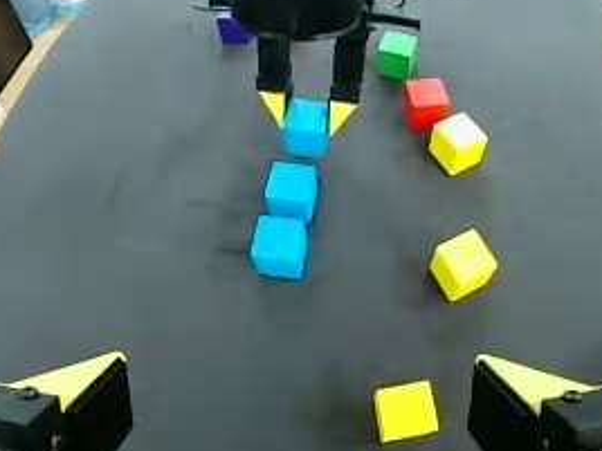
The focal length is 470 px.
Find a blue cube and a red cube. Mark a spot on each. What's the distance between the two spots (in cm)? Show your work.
Blue cube: at (279, 245), depth ≈ 30.4 cm
Red cube: at (427, 106), depth ≈ 35.7 cm
Gap in the image plane ≈ 15.2 cm
Depth gap = 35.7 − 30.4 = 5.3 cm
Straight-line distance = √(gap in the image plane² + depth gap²) = √(15.2² + 5.3²) = 16.1 cm
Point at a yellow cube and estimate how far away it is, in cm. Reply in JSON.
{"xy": [403, 405], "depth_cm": 23.9}
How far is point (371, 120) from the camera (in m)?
0.391
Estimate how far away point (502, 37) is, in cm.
43.9
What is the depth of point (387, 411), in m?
0.238
